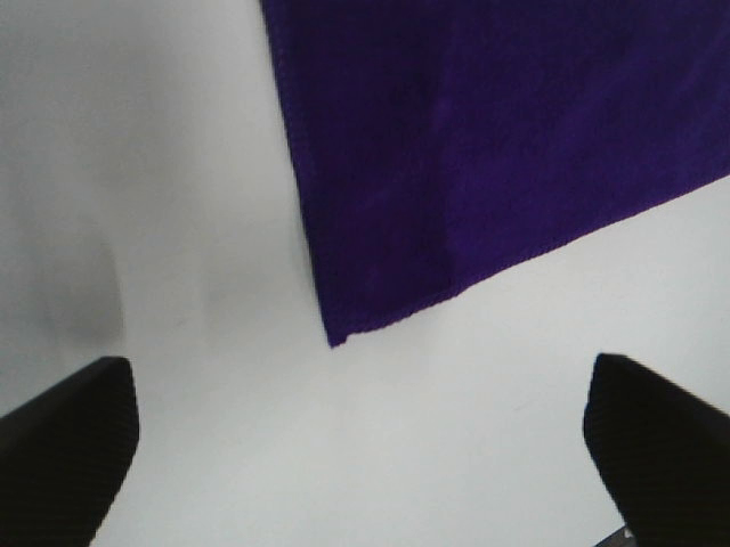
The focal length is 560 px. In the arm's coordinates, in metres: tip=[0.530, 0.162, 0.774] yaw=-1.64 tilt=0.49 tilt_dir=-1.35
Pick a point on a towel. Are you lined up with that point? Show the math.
Towel: pixel (468, 136)
Spot straight below the gripper: (289, 327)
Error right in the picture ≈ 0.062 m
Error up in the picture ≈ 0.053 m
Picture right, in the arm's axes = (cos(yaw), sin(yaw)) = (cos(-1.64), sin(-1.64)) = (-0.069, -0.998)
Picture up, in the arm's axes = (-sin(yaw), cos(yaw)) = (0.998, -0.069)
Move = error right * picture right + error up * picture up = 0.062 * (-0.069, -0.998) + 0.053 * (0.998, -0.069) = (0.049, -0.066) m
Goal = tip + move = (0.530, 0.162) + (0.049, -0.066) = (0.579, 0.096) m
Length of the move = sqrt(0.049^2 + (-0.066)^2) = 0.082 m
Lined up (within 0.02 m)? 0.082 >= 0.02, so no
